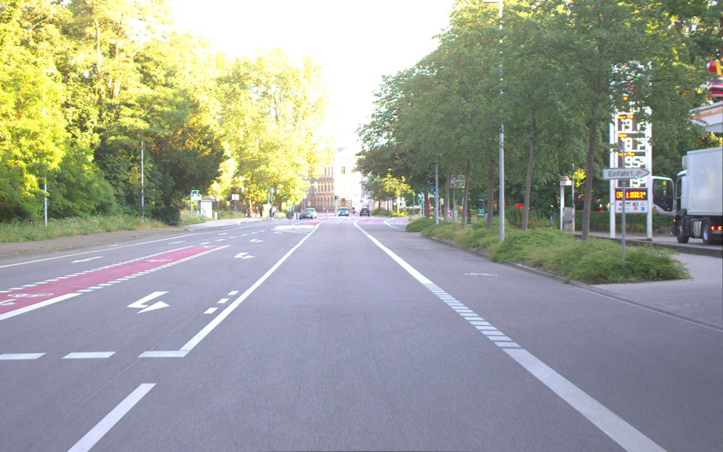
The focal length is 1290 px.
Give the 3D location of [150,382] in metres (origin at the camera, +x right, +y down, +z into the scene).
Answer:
(-1.80, 1.38, 11.10)

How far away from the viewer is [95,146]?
7672 centimetres

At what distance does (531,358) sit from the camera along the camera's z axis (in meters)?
13.3

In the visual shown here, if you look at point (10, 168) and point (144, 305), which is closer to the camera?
point (144, 305)

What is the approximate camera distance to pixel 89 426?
885 cm

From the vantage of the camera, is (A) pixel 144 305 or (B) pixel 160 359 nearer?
(B) pixel 160 359

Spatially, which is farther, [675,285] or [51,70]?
[51,70]

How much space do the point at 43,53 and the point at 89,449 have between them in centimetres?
6892

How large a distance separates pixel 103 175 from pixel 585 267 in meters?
53.4

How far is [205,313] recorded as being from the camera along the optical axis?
18131 millimetres

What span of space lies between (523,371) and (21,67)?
5413 centimetres

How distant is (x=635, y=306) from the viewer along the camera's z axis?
68.2 feet

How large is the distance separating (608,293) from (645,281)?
2.39m

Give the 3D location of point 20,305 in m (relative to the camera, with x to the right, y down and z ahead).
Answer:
(-5.40, 1.34, 20.60)

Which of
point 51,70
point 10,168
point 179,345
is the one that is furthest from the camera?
point 51,70

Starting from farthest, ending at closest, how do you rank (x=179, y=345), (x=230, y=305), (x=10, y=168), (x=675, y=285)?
1. (x=10, y=168)
2. (x=675, y=285)
3. (x=230, y=305)
4. (x=179, y=345)

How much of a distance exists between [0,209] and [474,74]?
75.5ft

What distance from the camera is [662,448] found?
8.32m

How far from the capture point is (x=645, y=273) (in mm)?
26821

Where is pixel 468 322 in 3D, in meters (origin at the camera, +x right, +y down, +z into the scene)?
(1.48, 1.35, 17.39)

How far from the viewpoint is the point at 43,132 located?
62.8 m

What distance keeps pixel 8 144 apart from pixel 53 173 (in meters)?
2.48

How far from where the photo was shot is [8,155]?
5743 cm
